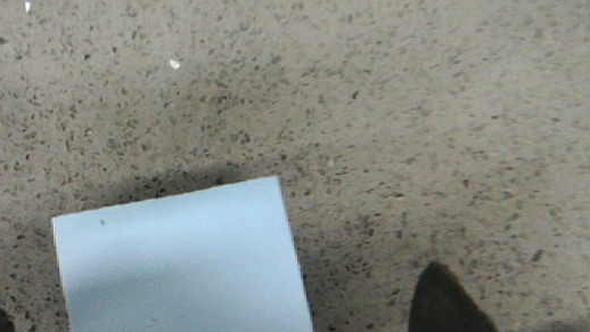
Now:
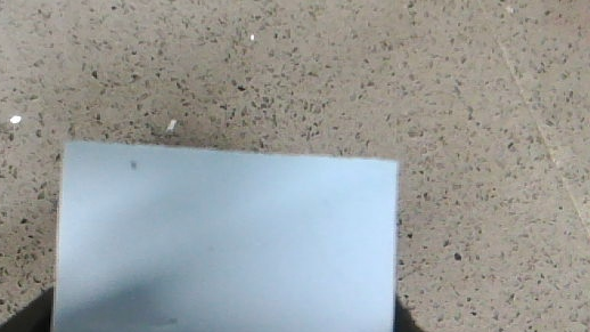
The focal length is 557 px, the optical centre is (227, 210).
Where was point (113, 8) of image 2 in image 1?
[495, 117]
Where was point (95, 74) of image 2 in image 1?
[466, 183]
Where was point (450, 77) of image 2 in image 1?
out of view
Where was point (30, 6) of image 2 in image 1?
[412, 99]
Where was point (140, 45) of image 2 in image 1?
[518, 161]
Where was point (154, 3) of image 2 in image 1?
[538, 120]
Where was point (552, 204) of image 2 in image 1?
out of view
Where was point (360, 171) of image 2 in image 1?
moved
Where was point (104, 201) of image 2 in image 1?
moved
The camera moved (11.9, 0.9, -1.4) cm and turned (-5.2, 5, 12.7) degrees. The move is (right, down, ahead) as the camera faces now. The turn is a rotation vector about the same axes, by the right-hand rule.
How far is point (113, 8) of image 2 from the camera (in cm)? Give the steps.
In image 1: (495, 117)
Lens distortion: small
With the camera's turn undone = (495, 117) rotated by (5.2, -5, -12.7) degrees = (411, 18)
Disparity in x = 411 - 113 = 298 px
Pixels from centre = 411 - 227 = 184 px
Depth = (focal length · move right - pixels from centre · move ahead) / disparity = (557 · 11.9 - 184 · (-1.4)) / 298 = (6628.3 - (-257.6)) / 298 = 6885.9 / 298 = 23.1 cm
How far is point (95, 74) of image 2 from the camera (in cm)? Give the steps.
In image 1: (466, 183)
Lens distortion: small
With the camera's turn undone = (466, 183) rotated by (5.2, -5, -12.7) degrees = (396, 88)
Disparity in x = 396 - 95 = 301 px
Pixels from centre = 396 - 227 = 169 px
Depth = (focal length · move right - pixels from centre · move ahead) / disparity = (557 · 11.9 - 169 · (-1.4)) / 301 = (6628.3 - (-236.6)) / 301 = 6864.9 / 301 = 22.8 cm
